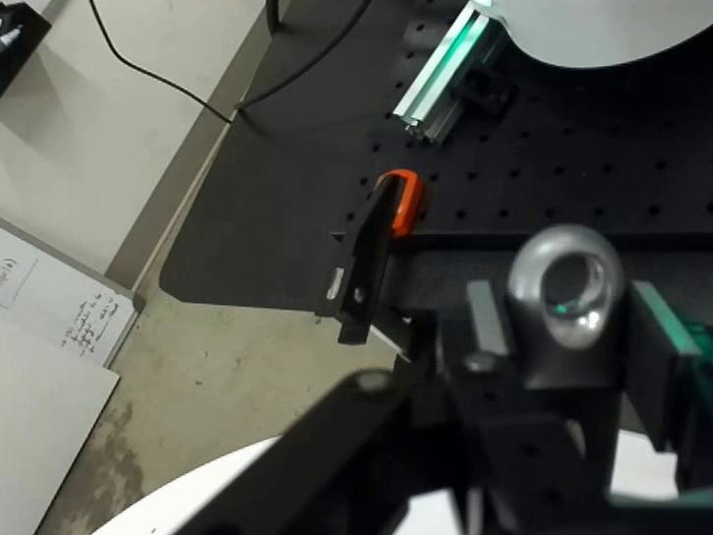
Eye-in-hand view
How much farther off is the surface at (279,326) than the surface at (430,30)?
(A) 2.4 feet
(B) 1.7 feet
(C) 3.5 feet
C
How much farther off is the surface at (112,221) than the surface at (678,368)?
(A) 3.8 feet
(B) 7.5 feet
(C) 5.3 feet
C
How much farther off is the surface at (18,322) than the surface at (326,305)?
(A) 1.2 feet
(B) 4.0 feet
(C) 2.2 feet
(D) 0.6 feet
B
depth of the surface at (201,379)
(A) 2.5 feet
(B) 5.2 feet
B
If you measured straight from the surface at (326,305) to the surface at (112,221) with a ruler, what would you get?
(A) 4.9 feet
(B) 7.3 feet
A
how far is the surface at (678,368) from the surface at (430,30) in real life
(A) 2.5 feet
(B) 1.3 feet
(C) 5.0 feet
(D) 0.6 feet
B
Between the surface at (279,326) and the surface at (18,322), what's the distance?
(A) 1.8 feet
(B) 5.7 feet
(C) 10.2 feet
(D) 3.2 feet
A
